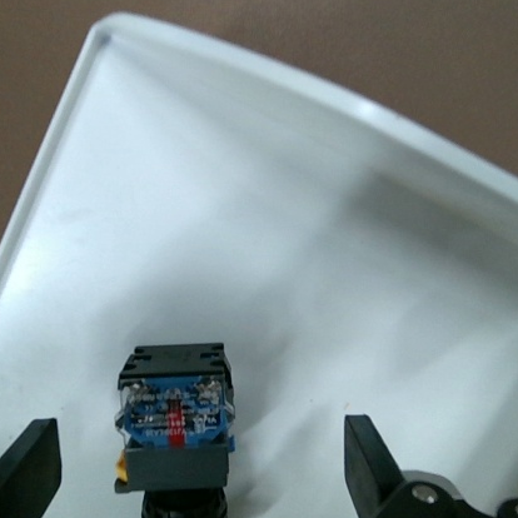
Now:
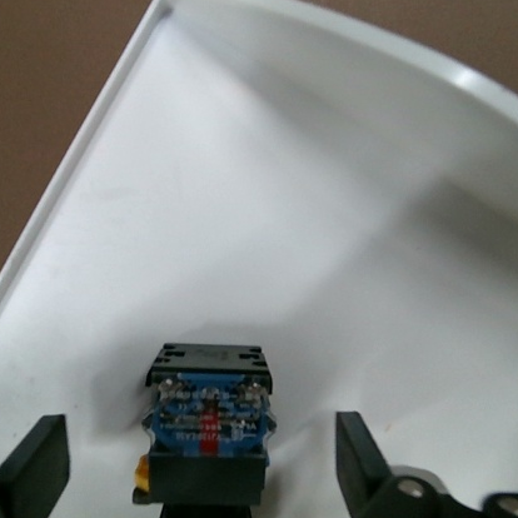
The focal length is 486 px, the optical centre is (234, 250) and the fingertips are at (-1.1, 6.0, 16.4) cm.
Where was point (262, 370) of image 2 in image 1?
[217, 370]
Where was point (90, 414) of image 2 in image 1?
[76, 414]
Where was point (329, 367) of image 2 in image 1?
[287, 355]
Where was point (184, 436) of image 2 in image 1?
[153, 432]
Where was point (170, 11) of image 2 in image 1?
[108, 39]
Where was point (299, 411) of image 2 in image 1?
[265, 396]
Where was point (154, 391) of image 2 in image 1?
[124, 394]
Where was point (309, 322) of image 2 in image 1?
[266, 314]
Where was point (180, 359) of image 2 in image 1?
[147, 364]
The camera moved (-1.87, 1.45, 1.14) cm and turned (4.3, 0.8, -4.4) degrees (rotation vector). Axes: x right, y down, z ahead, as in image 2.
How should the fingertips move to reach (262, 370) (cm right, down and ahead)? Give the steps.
Same point in image 1: (217, 370)
Lens distortion: small
With the camera's turn undone = (217, 370) rotated by (-4.3, -0.8, 4.4) degrees = (199, 408)
Disparity in x = 199 - 262 = -63 px
Pixels from centre = 199 - 234 = -35 px
Depth = (focal length * move right - pixels from centre * move ahead) / disparity = (486 * (-1.87) - (-35) * 1.14) / (-63) = (-908.82 - (-39.9)) / (-63) = -868.92 / (-63) = 13.8 cm
Right of the camera = (x - centre x) * depth / focal length = (262 - 234) * 13.8 / 486 = 0.8 cm
Down from the camera = (y - centre y) * depth / focal length = (370 - 250) * 13.8 / 486 = 3.4 cm
From the fingertips = (right, down, depth) - fingertips = (0.8, 3.4, 13.8) - (-1.1, 6.0, 16.4) = (1.9, -2.6, -2.6) cm
Is that point where the fingertips would close? no
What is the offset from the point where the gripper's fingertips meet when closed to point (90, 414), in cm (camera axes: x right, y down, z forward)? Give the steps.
Same point in image 1: (76, 414)
Lens distortion: small
With the camera's turn undone = (76, 414) rotated by (-4.3, -0.8, 4.4) degrees = (50, 443)
Disparity in x = 50 - 90 = -40 px
Pixels from centre = 50 - 234 = -184 px
Depth = (focal length * move right - pixels from centre * move ahead) / disparity = (486 * (-1.87) - (-184) * 1.14) / (-40) = (-908.82 - (-209.76)) / (-40) = -699.06 / (-40) = 17.5 cm
Right of the camera = (x - centre x) * depth / focal length = (90 - 234) * 17.5 / 486 = -5.2 cm
Down from the camera = (y - centre y) * depth / focal length = (414 - 250) * 17.5 / 486 = 5.9 cm
From the fingertips = (right, down, depth) - fingertips = (-5.2, 5.9, 17.5) - (-1.1, 6.0, 16.4) = (-4.1, -0.1, 1.1) cm
Is that point where the fingertips would close? maybe
